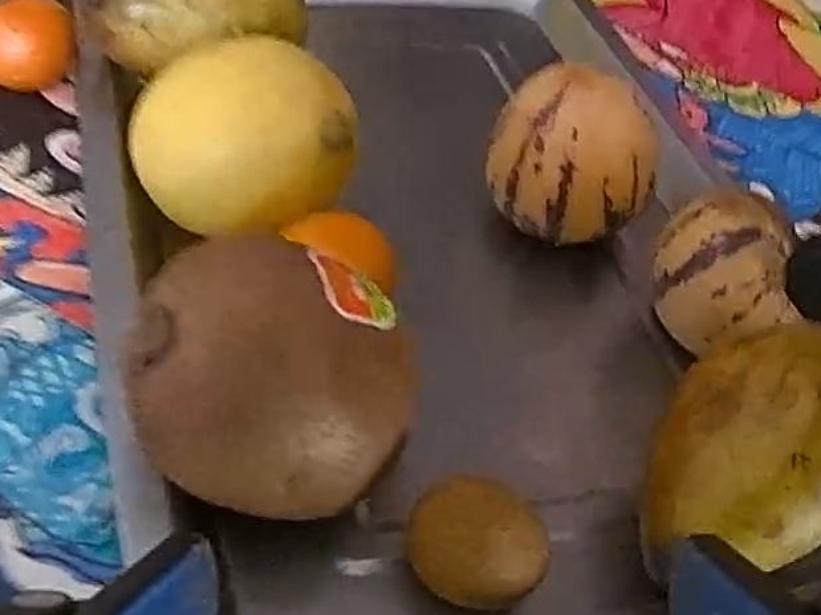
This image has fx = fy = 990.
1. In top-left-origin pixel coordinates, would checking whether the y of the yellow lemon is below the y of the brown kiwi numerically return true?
Yes
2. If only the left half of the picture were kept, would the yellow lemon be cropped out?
No
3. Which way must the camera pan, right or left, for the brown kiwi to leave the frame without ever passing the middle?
Right
